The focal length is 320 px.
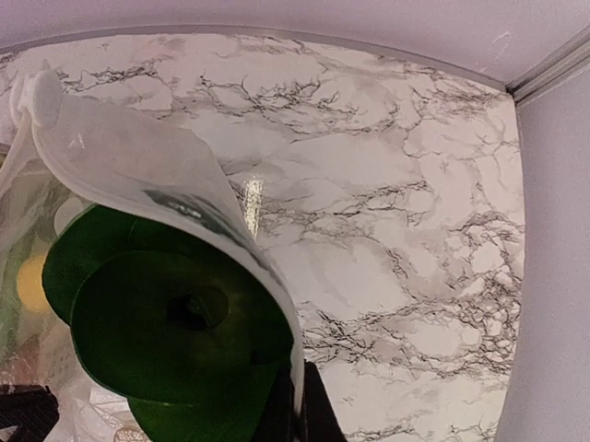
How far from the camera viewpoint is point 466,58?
380 mm

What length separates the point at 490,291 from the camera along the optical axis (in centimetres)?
35.4

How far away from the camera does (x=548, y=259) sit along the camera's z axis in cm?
34.4

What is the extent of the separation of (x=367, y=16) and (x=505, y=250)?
0.363m

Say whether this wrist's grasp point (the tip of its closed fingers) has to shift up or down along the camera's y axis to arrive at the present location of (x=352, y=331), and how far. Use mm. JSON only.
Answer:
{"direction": "down", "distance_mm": 74}

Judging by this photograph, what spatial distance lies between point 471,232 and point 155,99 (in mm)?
429

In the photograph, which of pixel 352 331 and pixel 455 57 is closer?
pixel 352 331

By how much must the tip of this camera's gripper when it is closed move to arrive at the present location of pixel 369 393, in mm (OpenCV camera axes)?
(94, 153, 232)

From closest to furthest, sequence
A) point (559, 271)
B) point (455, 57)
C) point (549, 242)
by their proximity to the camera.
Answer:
point (559, 271)
point (549, 242)
point (455, 57)

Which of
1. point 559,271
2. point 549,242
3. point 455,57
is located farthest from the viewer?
point 455,57

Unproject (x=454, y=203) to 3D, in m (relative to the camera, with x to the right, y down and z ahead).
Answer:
(0.209, -0.018, 0.363)

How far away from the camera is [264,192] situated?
1.132ft

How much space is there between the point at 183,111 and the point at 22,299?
0.288 metres

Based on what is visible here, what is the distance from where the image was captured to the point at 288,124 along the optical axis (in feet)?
1.172

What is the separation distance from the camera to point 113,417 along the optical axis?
0.264 metres

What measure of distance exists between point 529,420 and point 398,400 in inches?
8.90

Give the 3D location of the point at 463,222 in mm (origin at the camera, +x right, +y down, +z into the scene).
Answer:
(222, 5, 361)

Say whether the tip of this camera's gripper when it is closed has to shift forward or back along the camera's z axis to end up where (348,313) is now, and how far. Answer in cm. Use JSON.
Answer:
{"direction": "forward", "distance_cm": 24.2}

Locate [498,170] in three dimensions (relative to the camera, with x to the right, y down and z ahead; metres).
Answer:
(0.296, -0.067, 0.376)

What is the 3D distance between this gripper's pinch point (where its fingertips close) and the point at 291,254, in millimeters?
246

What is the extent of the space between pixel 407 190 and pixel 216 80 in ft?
0.871

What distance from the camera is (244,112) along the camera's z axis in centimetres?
35.5

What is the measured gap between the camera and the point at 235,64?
363 millimetres

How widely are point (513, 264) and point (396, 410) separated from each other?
249mm

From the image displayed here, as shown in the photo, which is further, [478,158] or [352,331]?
[478,158]

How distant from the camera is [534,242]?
367mm

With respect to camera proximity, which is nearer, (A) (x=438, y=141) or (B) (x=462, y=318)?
(B) (x=462, y=318)
